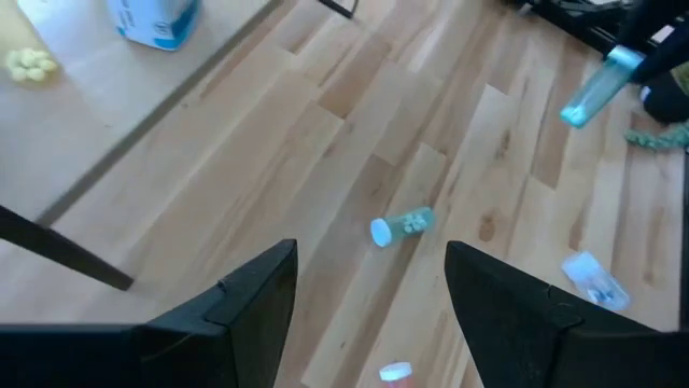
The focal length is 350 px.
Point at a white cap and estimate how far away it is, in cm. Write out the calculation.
Position in the image: (381, 233)
Edge pixels: (378, 219), (384, 245)
Apparent span = sqrt((384 - 378)^2 + (245 - 219)^2) = 27 px
Real span ≈ 2.6 cm
Distance = focal length * real span / apparent span = 350 * 2.6 / 27 = 33.7 cm
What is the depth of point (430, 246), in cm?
35.6
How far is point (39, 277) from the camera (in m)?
0.27
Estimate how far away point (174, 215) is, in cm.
31.0
